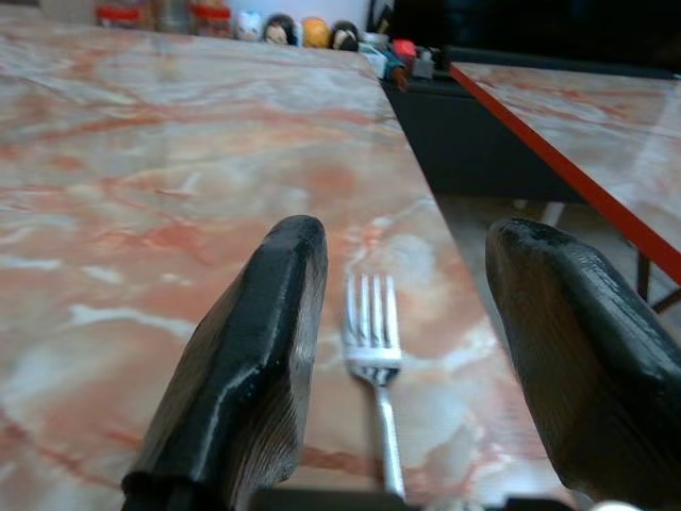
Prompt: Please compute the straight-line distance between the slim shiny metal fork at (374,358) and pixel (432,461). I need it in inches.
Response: 1.9 inches

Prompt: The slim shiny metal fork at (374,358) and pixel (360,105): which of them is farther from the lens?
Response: Pixel (360,105)

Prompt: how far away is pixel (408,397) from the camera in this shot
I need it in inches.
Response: 6.6 inches

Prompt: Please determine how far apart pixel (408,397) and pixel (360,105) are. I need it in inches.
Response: 17.0 inches

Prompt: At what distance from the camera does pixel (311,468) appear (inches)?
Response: 5.5 inches

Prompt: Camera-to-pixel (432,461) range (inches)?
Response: 5.7 inches

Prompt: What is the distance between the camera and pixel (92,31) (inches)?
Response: 32.2 inches

